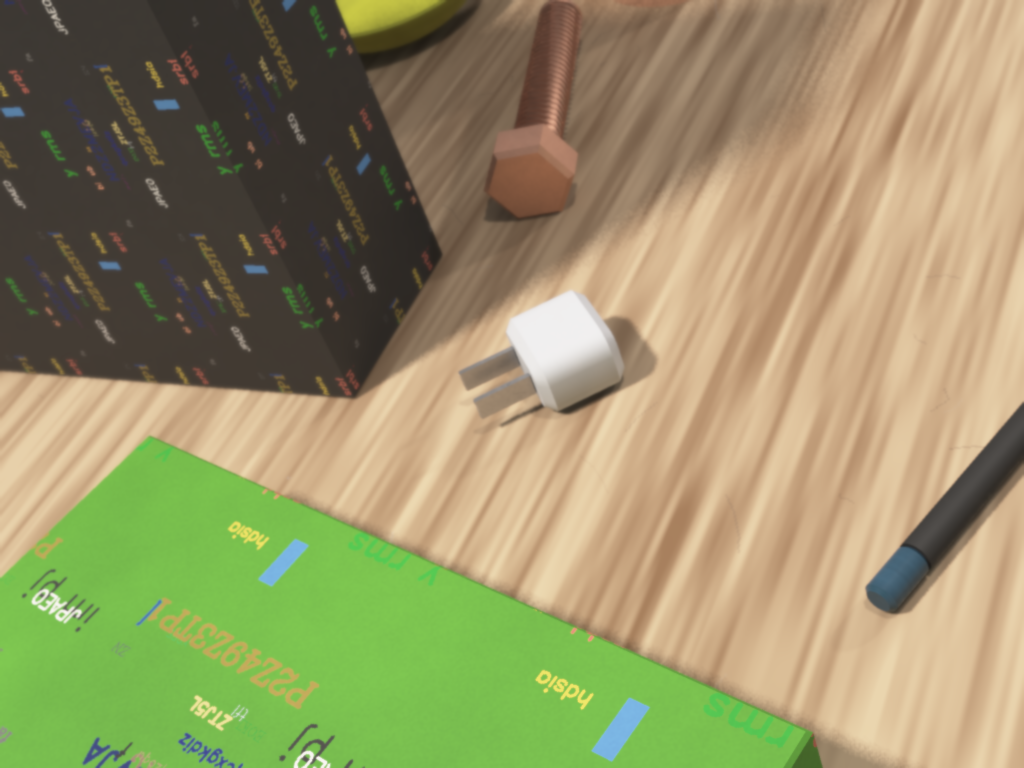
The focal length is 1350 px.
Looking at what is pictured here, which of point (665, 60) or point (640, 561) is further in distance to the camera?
point (665, 60)

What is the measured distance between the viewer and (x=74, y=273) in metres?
0.384

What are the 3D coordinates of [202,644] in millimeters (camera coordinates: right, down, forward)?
(-62, 52, 271)

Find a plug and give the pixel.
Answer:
(550, 357)

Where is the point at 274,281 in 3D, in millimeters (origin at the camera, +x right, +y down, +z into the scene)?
(-62, -27, 352)

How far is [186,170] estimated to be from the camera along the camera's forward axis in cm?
33.3

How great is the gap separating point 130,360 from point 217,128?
0.111m

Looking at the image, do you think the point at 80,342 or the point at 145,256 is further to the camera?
the point at 80,342

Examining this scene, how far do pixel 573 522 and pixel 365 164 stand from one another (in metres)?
0.122

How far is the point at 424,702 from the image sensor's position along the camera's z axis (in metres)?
0.245

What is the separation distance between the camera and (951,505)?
0.923 feet

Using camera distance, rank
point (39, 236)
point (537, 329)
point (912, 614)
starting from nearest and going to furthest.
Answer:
1. point (912, 614)
2. point (537, 329)
3. point (39, 236)

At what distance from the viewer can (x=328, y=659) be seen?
0.259 meters

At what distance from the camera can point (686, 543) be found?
12.00 inches

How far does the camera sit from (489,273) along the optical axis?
0.401 meters

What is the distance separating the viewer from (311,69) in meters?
0.350

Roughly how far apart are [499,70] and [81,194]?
18.3cm

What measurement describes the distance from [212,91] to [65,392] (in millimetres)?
144
